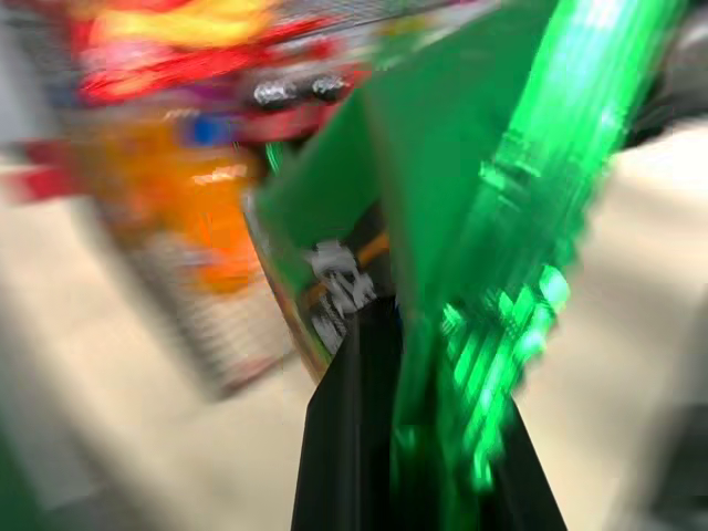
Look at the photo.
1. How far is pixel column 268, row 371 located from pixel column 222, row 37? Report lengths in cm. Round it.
22
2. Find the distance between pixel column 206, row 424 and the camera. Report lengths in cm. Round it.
29
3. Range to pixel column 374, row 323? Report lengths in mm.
77
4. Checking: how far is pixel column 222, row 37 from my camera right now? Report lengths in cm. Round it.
24
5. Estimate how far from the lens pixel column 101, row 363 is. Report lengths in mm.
327
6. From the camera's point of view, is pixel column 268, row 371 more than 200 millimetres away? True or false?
True.
